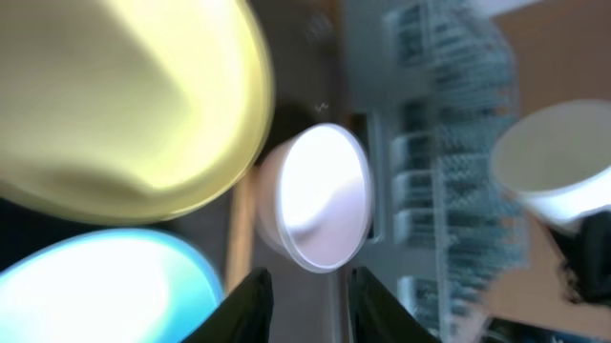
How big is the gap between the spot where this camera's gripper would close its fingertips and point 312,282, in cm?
22.7

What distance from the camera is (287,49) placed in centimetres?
29.6

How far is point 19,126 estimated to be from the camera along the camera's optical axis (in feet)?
0.496

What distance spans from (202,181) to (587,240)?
0.889 ft

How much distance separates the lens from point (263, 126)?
0.791ft

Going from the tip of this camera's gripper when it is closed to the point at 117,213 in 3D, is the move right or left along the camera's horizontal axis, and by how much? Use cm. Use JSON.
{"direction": "left", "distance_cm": 10.6}

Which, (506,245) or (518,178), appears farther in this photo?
(506,245)

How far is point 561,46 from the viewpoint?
0.714 m

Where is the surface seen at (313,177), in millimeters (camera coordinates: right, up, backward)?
(6, -5, -305)

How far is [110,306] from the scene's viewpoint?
0.570ft

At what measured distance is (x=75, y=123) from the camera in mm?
168

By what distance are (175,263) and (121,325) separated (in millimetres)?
47

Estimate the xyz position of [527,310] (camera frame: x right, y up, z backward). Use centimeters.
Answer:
(59.9, -37.7, -83.6)

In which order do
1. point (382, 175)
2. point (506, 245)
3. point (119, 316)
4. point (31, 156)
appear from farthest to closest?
point (506, 245) → point (382, 175) → point (119, 316) → point (31, 156)

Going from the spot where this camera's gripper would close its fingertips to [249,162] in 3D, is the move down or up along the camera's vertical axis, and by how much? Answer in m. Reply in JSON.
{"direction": "up", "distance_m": 0.041}

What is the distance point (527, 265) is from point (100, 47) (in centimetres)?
100.4

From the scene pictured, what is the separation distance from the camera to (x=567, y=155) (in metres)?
0.214

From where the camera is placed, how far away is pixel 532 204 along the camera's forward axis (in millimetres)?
219

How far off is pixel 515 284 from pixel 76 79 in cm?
103.5

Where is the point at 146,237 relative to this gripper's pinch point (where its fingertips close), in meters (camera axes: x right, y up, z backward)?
(-0.081, 0.000, -0.061)

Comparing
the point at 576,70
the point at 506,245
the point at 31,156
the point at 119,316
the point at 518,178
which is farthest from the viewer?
the point at 576,70

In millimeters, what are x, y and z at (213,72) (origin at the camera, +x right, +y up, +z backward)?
(-70, 74, -230)

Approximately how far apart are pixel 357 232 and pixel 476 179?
19.09 inches

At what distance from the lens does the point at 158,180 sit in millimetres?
199

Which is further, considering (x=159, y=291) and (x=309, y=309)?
(x=309, y=309)

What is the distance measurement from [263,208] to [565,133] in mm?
232
